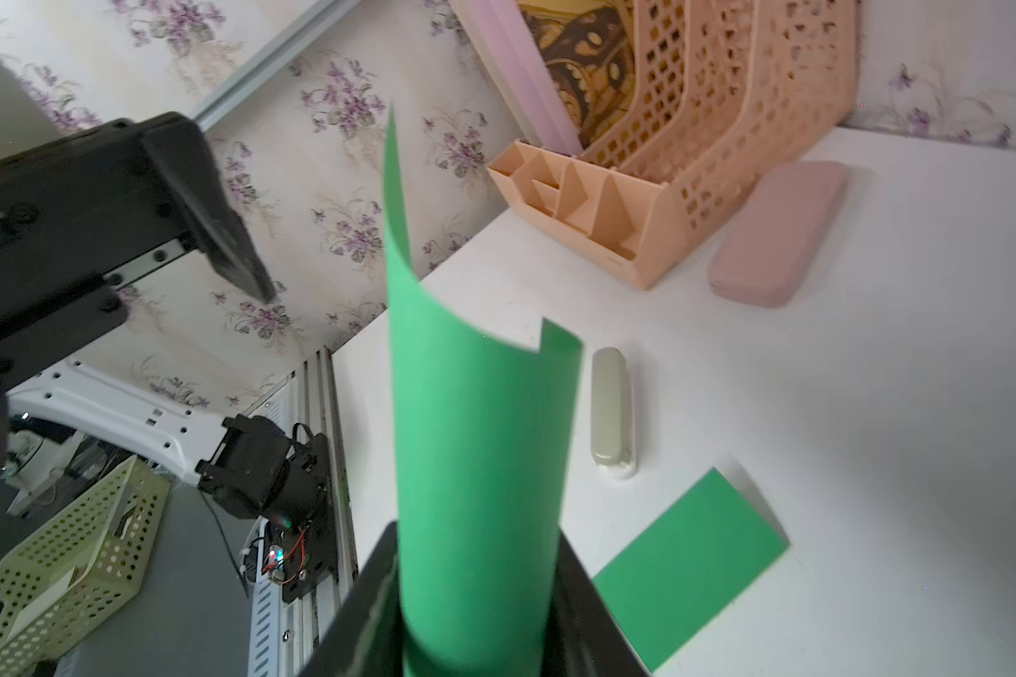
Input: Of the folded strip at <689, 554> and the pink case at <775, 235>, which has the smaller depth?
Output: Should be the folded strip.
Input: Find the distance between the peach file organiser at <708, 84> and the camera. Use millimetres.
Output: Approximately 509 mm.
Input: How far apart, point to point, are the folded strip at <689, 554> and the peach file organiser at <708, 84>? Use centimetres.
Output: roughly 47.2 cm
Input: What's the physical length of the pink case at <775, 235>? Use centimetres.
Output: Around 16.2 cm long.
